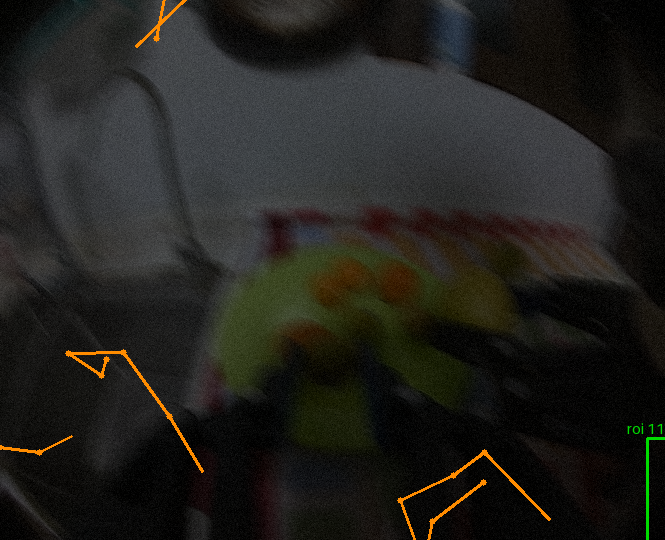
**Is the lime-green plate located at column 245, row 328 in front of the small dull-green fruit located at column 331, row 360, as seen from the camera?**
No

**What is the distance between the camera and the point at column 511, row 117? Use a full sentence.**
From the look of it, the point at column 511, row 117 is 255 mm from the camera.

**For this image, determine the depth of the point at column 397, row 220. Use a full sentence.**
The point at column 397, row 220 is at a depth of 342 mm.

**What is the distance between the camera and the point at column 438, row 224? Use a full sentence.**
The range from the camera to the point at column 438, row 224 is 353 mm.

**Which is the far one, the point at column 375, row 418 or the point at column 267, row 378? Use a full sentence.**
Of the point at column 375, row 418 and the point at column 267, row 378, the more distant from the viewpoint is the point at column 267, row 378.

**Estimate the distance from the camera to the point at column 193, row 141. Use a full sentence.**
Measured from the camera, the point at column 193, row 141 is 267 mm away.

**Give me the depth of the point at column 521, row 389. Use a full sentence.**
The distance between the lens and the point at column 521, row 389 is 62 mm.

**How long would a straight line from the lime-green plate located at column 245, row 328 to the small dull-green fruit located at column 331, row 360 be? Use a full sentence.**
The direct distance between the lime-green plate located at column 245, row 328 and the small dull-green fruit located at column 331, row 360 works out to 118 mm.

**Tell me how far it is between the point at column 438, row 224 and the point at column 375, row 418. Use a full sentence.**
The 3D distance between the point at column 438, row 224 and the point at column 375, row 418 comes to 343 mm.

